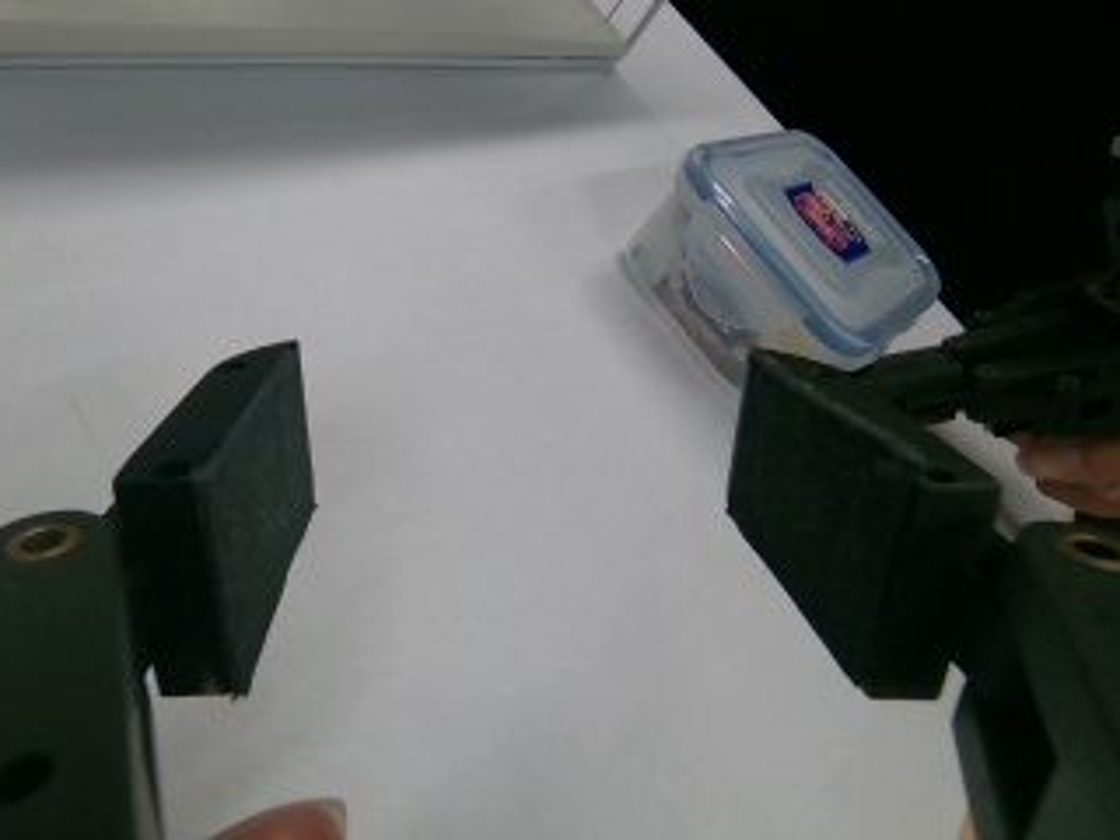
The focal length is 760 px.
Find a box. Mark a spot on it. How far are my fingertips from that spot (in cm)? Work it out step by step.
Where the fingertips would meet: pixel (506, 387), depth ≈ 10.8 cm
Box: pixel (782, 253), depth ≈ 25.9 cm
Forward = object depth - fingertip depth = 25.9 - 10.8 = 15.1 cm
Right of the fingertips ≈ 10.1 cm
Down from the fingertips ≈ -5.2 cm
Distance = √(forward² + right² + down²) = √(15.1² + 10.1² + (-5.2)²) = 18.9 cm
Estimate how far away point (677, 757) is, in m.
0.187
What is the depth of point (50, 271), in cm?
17.3
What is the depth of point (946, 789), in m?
0.231
